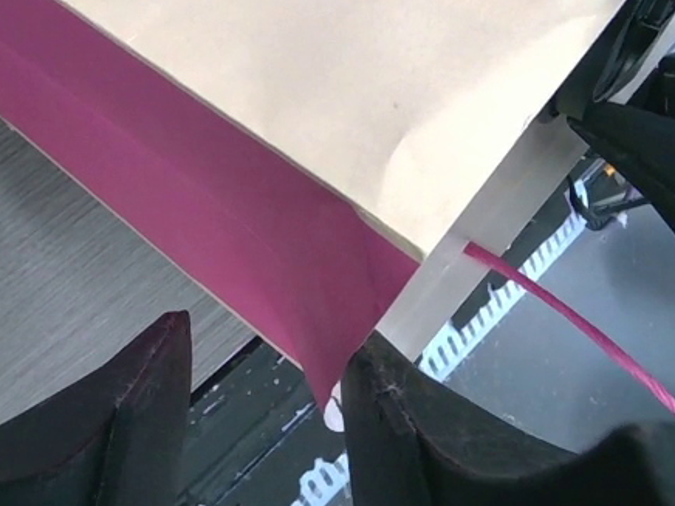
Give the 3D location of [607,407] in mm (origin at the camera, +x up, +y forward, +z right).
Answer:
(-140, 631, 243)

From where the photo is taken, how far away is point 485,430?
0.084 m

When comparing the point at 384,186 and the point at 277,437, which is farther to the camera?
the point at 277,437

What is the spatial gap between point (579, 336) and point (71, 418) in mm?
563

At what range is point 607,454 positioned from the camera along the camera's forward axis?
39mm

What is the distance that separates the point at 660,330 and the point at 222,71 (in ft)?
2.181

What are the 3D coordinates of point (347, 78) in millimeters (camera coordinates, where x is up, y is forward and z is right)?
(25, 95, 1)

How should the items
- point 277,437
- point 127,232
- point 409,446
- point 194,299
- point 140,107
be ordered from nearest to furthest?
point 409,446 < point 140,107 < point 127,232 < point 194,299 < point 277,437

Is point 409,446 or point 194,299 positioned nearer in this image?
point 409,446

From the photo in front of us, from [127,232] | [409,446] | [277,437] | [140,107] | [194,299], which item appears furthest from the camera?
[277,437]

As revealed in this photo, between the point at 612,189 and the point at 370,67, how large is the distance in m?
0.527

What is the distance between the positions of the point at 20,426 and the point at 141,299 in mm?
282

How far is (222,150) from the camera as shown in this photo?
0.329 ft

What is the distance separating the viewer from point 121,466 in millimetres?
79

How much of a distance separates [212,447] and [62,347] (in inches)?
4.45

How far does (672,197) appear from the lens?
20.4 cm

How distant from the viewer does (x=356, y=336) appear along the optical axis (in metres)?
0.119

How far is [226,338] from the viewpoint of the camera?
39.0cm

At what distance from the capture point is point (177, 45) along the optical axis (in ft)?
0.310

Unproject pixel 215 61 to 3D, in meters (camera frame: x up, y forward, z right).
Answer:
(0.027, 0.094, -0.017)

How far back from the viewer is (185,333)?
135mm

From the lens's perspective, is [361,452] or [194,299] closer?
[361,452]

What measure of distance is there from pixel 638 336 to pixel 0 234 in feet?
1.841
